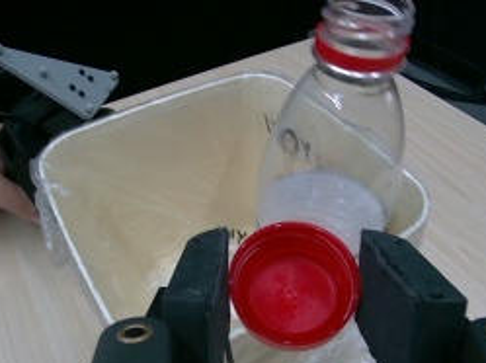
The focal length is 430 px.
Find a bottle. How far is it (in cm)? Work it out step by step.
Location: (330, 174)
Opposite edges: (287, 98), (403, 135)
Size in the image = sqrt((403 - 287)**2 + (135 - 98)**2) = 122 px
True size ~ 4.8 cm
Depth = focal length * true size / size in the image = 430 * 4.8 / 122 = 16.9 cm
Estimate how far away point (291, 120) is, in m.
0.168
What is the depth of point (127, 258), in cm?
30.3
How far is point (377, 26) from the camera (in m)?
0.138
